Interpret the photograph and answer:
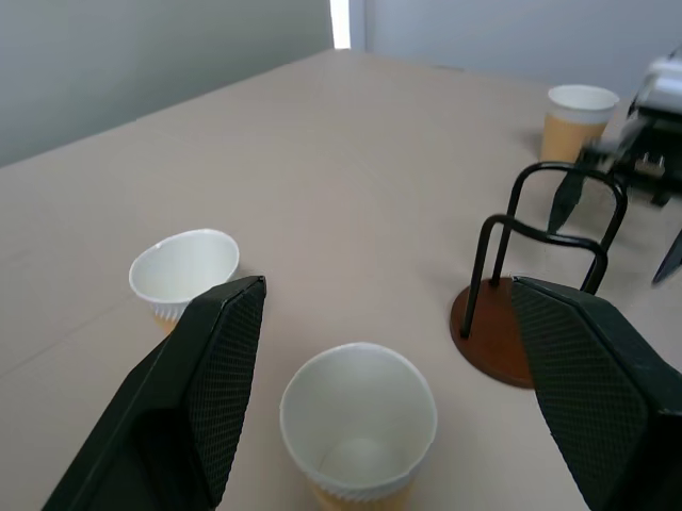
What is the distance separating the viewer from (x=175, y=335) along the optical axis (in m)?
0.070

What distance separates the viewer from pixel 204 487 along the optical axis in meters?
0.066

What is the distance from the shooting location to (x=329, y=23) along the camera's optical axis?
0.972m

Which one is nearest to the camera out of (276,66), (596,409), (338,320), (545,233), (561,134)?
(596,409)

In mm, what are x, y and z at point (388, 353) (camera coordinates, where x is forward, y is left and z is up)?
(211, -24, -49)

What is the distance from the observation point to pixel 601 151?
29.8cm

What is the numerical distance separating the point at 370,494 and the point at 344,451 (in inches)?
2.90

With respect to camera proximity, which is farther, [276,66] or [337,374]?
[276,66]

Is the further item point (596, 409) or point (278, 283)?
point (278, 283)

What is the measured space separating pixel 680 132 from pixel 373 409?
256mm

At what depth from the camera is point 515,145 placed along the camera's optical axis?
1.722 feet

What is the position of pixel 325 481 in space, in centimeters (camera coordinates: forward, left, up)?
(16.6, 0.6, -9.0)

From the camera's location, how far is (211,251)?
1.011 ft

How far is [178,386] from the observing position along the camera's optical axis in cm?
6.0

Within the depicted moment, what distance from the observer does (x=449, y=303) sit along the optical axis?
0.338 metres

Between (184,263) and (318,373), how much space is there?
15.4 centimetres

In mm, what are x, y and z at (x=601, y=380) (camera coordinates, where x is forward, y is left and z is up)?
(67, -42, -20)

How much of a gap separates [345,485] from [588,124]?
0.444 meters

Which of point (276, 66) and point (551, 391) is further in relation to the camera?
point (276, 66)

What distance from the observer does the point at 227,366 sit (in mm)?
74

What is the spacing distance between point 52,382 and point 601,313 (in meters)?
0.362

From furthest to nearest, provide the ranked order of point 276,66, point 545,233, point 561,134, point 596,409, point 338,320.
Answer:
point 276,66 → point 561,134 → point 338,320 → point 545,233 → point 596,409
